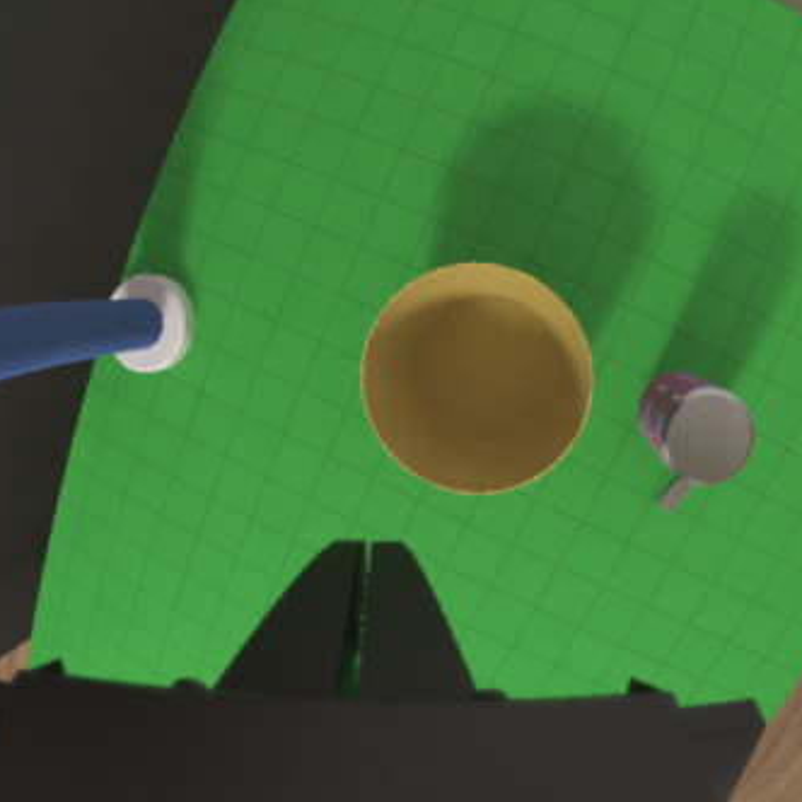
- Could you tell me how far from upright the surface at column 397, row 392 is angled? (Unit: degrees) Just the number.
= 12
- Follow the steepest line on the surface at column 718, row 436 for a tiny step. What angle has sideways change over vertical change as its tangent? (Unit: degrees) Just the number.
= 90
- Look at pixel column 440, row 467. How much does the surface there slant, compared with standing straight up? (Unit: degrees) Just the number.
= 8
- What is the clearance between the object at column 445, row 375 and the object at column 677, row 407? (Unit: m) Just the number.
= 0.05
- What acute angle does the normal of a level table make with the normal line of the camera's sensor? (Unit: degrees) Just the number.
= 14
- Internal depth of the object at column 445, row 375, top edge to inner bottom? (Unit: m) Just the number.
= 0.10
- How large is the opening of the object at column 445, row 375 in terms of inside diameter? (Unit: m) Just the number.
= 0.15
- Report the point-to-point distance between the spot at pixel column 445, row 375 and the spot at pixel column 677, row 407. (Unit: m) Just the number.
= 0.20
